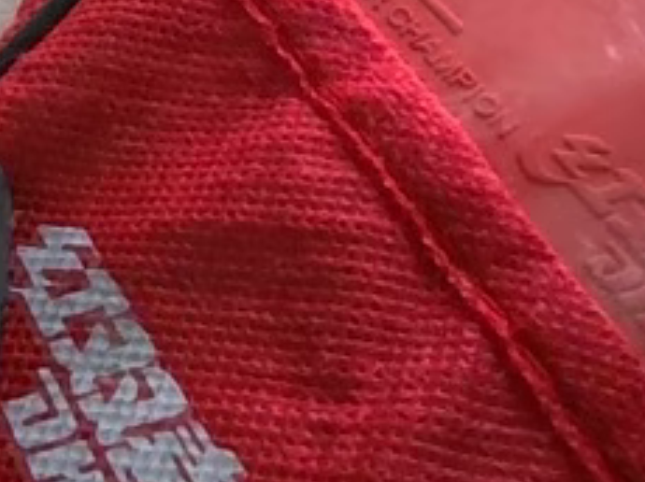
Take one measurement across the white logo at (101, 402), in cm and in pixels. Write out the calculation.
Actual size ~ 1.3 cm
Opposite edges: (24, 454), (159, 364)
Apparent size = sqrt((159 - 24)**2 + (454 - 364)**2) = 162 px
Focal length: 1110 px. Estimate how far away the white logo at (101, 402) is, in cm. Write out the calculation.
Distance from the camera = focal length * actual size / apparent size = 1110 * 1.3 / 162 = 8.9 cm
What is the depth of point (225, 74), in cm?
10.6
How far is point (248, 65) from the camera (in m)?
0.11
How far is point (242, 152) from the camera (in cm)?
10.3
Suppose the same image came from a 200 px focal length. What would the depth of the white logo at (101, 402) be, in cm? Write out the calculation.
Distance from the camera = focal length * actual size / apparent size = 200 * 1.3 / 162 = 1.6 cm
